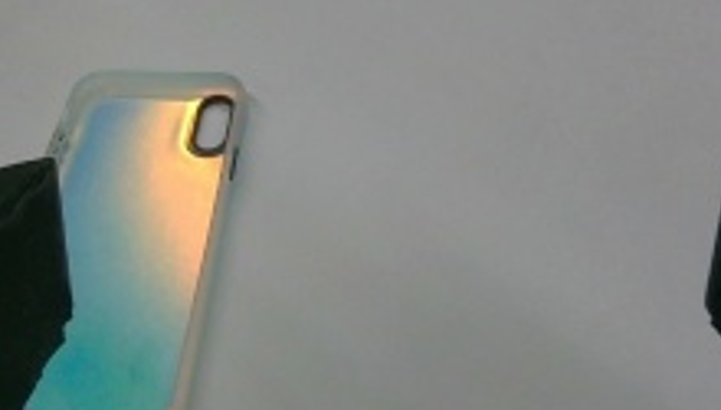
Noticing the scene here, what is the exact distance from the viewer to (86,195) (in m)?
0.266

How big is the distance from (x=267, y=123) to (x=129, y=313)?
94 mm

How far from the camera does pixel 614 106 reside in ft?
0.971

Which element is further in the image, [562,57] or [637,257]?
[562,57]

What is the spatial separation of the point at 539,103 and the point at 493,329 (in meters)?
0.105

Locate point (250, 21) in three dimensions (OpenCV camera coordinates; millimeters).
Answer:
(-51, -86, 324)

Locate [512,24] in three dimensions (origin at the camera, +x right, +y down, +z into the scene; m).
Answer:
(0.070, -0.083, 0.324)

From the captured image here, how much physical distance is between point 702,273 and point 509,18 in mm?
141

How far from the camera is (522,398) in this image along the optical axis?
227 millimetres

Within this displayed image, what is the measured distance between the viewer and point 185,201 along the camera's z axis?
0.265 m

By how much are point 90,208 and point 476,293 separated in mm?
144

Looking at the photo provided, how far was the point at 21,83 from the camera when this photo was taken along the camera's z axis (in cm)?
29.9

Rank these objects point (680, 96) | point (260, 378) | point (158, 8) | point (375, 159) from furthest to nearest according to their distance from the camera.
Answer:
point (158, 8) > point (680, 96) > point (375, 159) > point (260, 378)

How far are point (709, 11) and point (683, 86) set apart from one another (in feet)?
0.177

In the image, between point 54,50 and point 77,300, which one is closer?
point 77,300

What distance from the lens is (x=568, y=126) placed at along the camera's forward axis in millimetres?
290

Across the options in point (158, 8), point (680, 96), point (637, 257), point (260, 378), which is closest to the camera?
point (260, 378)

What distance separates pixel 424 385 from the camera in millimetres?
228

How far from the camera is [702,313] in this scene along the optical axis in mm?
244

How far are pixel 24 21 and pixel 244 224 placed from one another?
161 millimetres

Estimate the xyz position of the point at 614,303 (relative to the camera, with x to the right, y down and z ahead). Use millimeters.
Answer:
(84, 32, 246)

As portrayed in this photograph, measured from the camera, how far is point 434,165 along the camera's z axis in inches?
10.91

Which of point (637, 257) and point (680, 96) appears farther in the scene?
point (680, 96)
